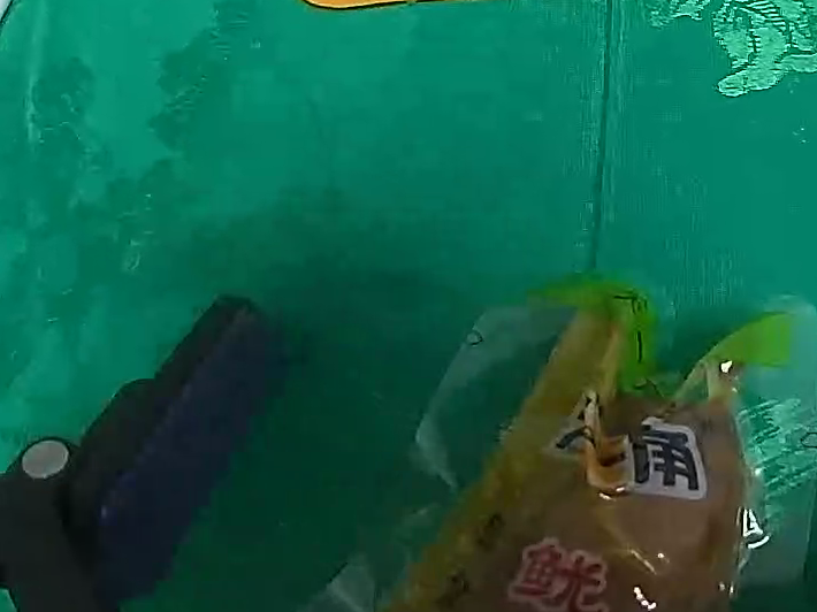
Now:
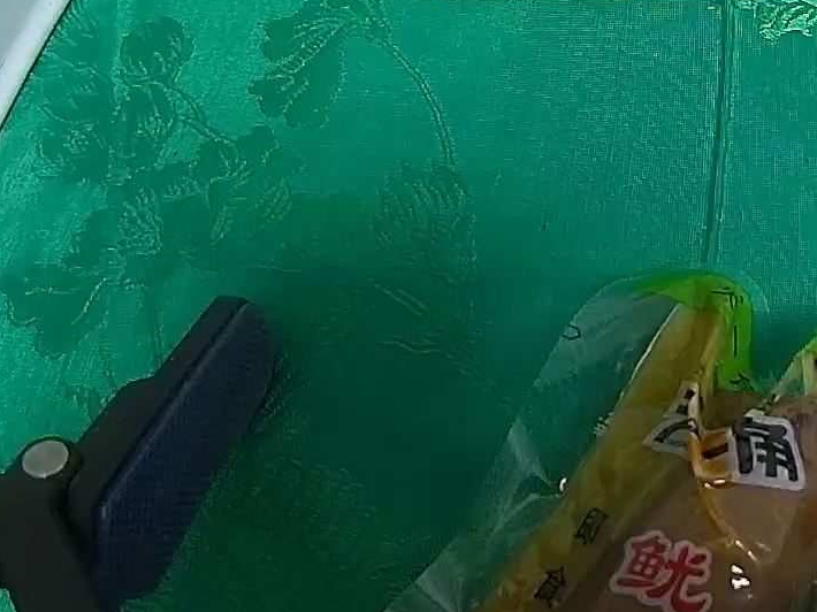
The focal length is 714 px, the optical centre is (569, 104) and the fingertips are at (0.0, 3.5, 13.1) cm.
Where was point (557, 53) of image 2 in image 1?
[440, 61]
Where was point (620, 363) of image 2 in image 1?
[523, 368]
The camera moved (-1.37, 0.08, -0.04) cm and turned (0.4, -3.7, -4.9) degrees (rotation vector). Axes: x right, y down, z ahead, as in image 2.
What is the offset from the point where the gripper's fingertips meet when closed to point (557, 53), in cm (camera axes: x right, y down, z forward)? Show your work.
Match in image 1: (440, 61)
Lens distortion: small
Corrected for the turn = (440, 61) rotated by (-0.4, 3.7, 4.9) degrees = (491, 58)
Parallax in x = 491 − 557 = -66 px
Pixels from centre = 491 − 569 = -78 px
Depth = (focal length × move right − pixels from centre × move ahead) / parallax = (714 × (-1.37) − (-78) × (-0.04)) / (-66) = (-978.18 − 3.12) / (-66) = -981.3 / (-66) = 14.9 cm
Right of the camera = (x − centre x) × depth / focal length = (557 − 569) × 14.9 / 714 = -0.3 cm
Down from the camera = (y − centre y) × depth / focal length = (53 − 104) × 14.9 / 714 = -1.1 cm
Offset = (right, down, depth) − fingertips = (-0.3, -1.1, 14.9) − (0.0, 3.5, 13.1) = (-0.3, -4.6, 1.8) cm
Between the fingers? no
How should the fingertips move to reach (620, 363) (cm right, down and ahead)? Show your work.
Match in image 1: (523, 368)
Lens distortion: too large to triangulate
Depth ≈ 10.9 cm
Right of the camera ≈ 0.8 cm
Down from the camera ≈ 4.2 cm
Offset = (right, down, depth) − fingertips = (0.8, 4.2, 10.9) − (0.0, 3.5, 13.1) = (0.8, 0.7, -2.2) cm
Between the fingers? yes
